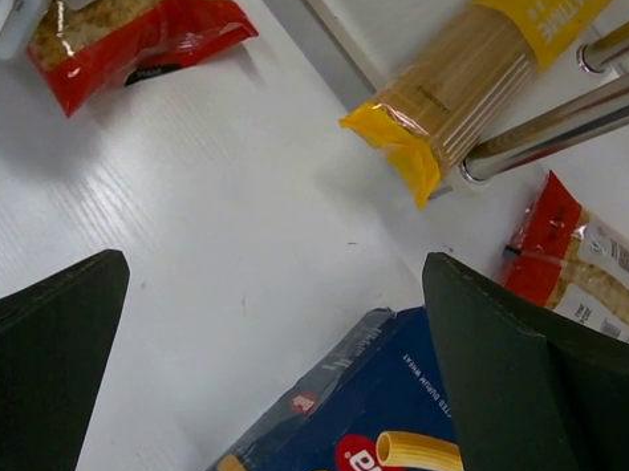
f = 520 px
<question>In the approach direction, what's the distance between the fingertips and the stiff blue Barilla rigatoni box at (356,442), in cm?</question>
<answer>0.7</answer>
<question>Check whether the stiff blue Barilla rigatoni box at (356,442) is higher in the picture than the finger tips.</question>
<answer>no</answer>
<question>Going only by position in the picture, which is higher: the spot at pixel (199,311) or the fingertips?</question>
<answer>the fingertips</answer>
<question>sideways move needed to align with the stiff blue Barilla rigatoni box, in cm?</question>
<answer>4.4 to the right</answer>
